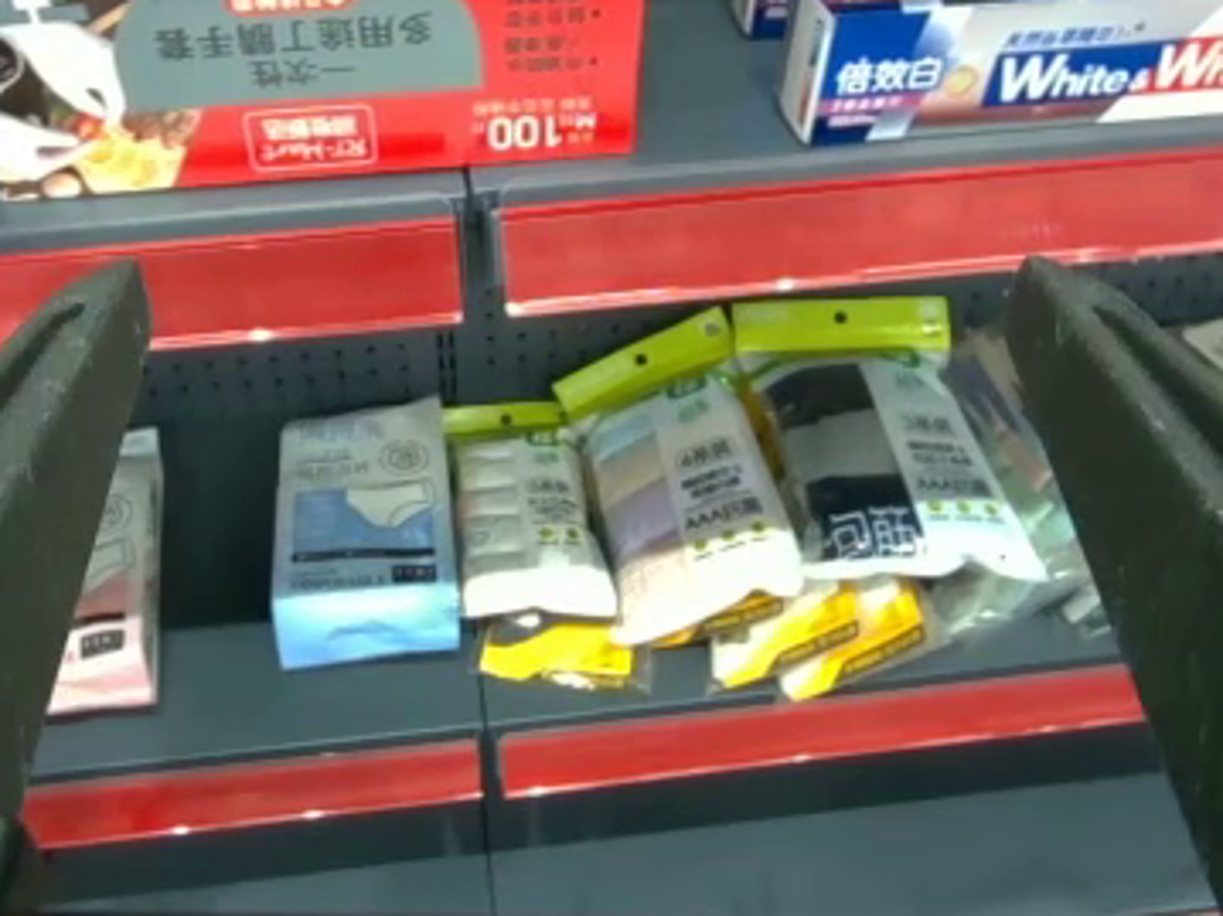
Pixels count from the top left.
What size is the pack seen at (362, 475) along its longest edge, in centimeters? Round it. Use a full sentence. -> The real-world length of the pack seen at (362, 475) comes to approximately 18cm.
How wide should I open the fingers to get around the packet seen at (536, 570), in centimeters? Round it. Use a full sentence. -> The width across the packet seen at (536, 570) works out to 9cm.
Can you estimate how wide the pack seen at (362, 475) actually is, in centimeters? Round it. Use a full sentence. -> The pack seen at (362, 475) is approximately 12cm in width.
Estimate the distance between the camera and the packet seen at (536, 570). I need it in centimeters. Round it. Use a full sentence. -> The picture puts the packet seen at (536, 570) at a depth of 77cm.
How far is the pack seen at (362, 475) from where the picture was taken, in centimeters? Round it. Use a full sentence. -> Looking through the camera, the pack seen at (362, 475) is about 80cm away.
